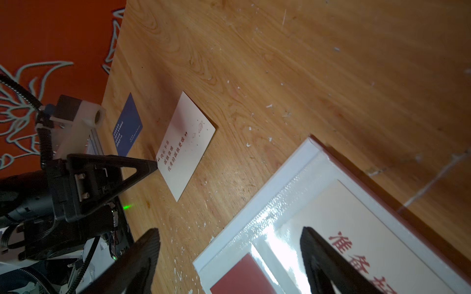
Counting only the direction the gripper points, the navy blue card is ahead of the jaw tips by 30 centimeters.
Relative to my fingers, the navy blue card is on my left.
